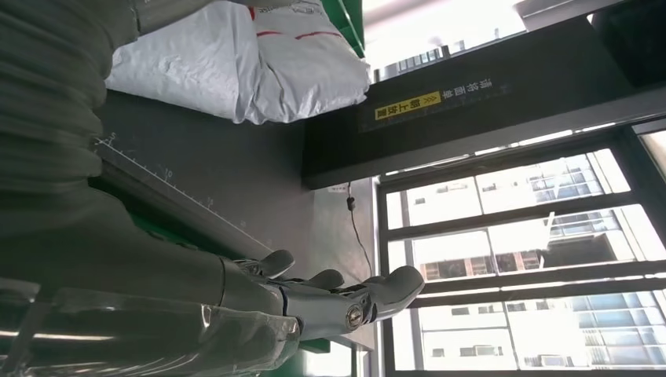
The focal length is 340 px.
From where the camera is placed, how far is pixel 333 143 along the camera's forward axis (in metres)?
0.474

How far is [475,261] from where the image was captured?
9.382 ft

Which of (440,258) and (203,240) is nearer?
(203,240)

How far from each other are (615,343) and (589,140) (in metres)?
1.598

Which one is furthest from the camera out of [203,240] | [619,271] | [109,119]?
[619,271]

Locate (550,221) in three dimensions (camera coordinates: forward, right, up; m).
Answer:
(2.793, 1.819, -0.234)

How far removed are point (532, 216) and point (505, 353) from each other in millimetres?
1132

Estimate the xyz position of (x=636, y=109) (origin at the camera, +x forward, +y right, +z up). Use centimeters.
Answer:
(35.1, 31.9, 8.7)

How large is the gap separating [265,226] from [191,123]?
0.135 m

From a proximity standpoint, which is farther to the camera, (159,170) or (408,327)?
(408,327)

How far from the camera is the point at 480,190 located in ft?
10.232

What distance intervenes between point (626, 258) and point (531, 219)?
2.186ft

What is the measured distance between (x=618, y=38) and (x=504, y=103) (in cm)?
13.4

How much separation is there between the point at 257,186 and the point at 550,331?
2.896 metres

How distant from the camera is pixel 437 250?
301.6cm

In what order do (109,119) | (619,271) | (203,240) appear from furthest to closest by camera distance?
(619,271)
(203,240)
(109,119)

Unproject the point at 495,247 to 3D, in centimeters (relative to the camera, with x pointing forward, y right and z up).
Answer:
(286.2, 138.9, -46.6)

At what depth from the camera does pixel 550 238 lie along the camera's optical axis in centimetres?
273.5

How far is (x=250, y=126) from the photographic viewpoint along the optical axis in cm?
38.4

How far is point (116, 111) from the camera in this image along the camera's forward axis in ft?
0.776

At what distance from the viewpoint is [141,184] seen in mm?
246

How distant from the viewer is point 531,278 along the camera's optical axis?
2654 millimetres
